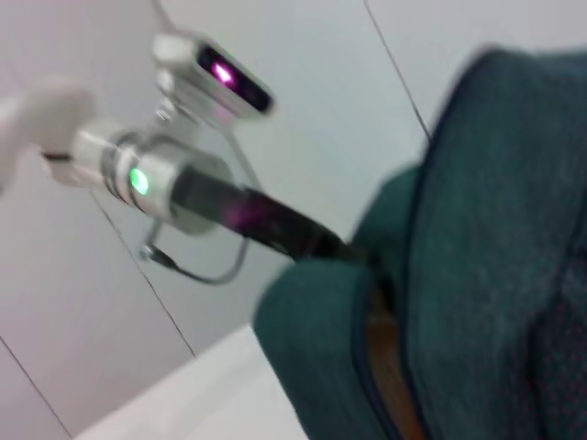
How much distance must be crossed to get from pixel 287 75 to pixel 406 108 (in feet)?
0.979

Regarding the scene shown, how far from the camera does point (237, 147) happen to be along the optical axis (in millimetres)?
1371

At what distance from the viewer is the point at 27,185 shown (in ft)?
4.409

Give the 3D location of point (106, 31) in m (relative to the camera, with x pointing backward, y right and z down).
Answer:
(-1.370, -0.471, -0.465)

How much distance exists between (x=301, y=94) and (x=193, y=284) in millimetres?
689

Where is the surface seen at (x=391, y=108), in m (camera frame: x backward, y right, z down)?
(-0.741, 0.122, -0.151)

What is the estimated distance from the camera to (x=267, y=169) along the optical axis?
1254 mm

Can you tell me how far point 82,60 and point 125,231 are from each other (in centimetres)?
42.8

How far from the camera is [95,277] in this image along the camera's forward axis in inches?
54.71

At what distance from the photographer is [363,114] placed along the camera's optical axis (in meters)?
0.805

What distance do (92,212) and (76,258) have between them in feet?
0.399

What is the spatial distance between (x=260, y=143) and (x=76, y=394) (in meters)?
0.786

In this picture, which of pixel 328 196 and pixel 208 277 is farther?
pixel 208 277

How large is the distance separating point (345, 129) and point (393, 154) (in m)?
0.110

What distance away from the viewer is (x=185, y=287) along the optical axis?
4.720 ft

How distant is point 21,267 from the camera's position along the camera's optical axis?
4.439 ft

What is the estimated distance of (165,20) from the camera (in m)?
1.403

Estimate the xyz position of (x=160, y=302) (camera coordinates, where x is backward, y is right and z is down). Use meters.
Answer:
(-1.428, -0.358, 0.207)

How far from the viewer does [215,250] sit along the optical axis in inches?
56.92
